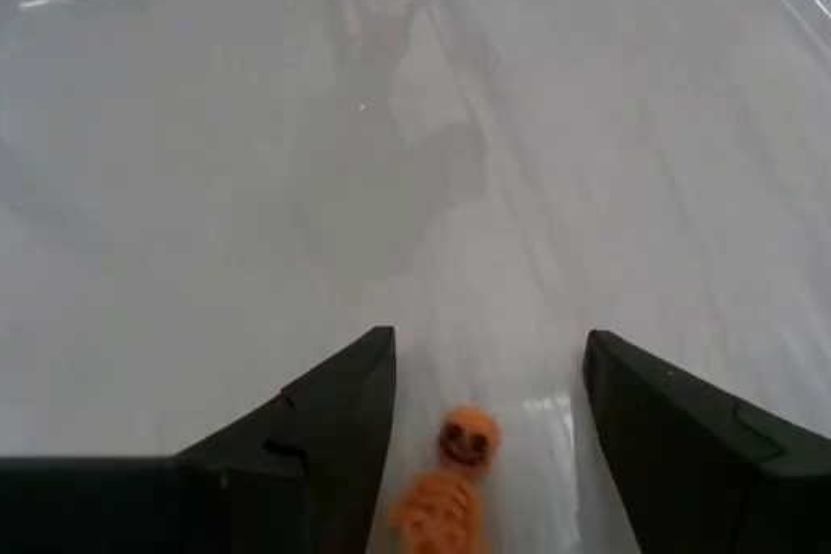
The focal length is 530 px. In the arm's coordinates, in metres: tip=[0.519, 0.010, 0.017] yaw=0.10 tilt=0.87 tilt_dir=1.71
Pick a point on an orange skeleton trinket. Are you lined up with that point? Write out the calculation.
Orange skeleton trinket: pixel (444, 488)
Going straight down, the gripper lands at: (499, 352)
Error right in the image ≈ -0.011 m
Error up in the image ≈ -0.027 m
Image right, in the arm's axes = (cos(yaw), sin(yaw)) = (cos(0.10), sin(0.10)) = (0.995, 0.100)
Image up, in the arm's axes = (-sin(yaw), cos(yaw)) = (-0.100, 0.995)
Move = error right × image right + error up × image up = -0.011 × (0.995, 0.100) + (-0.027) × (-0.100, 0.995) = (-0.008, -0.028) m
Target = tip + move = (0.519, 0.010) + (-0.008, -0.028) = (0.511, -0.018) m
Distance to move = √((-0.008)² + (-0.028)²) = 0.029 m
Lined up (within 0.02 m)? 0.029 ≥ 0.02, so no
